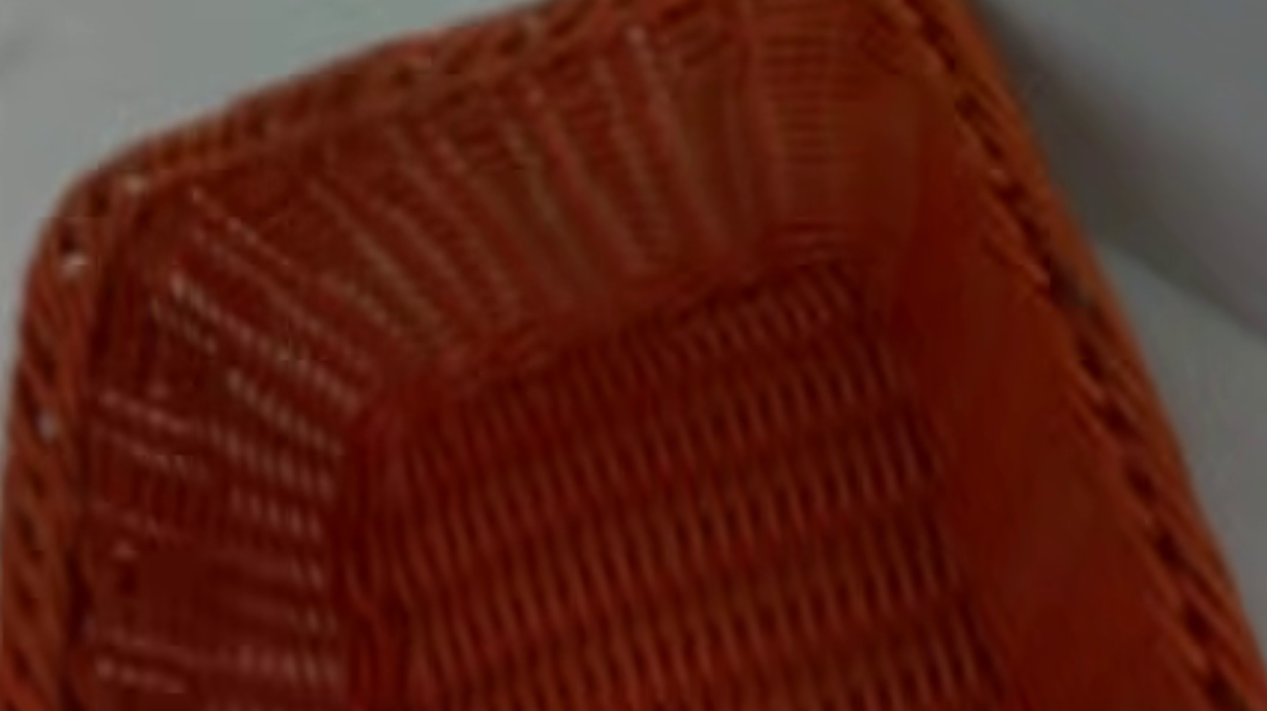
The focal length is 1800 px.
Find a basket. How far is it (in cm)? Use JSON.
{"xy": [599, 412], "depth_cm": 44.6}
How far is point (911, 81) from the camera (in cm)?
39.2
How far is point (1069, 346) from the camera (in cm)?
33.3
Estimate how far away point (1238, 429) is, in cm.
41.8
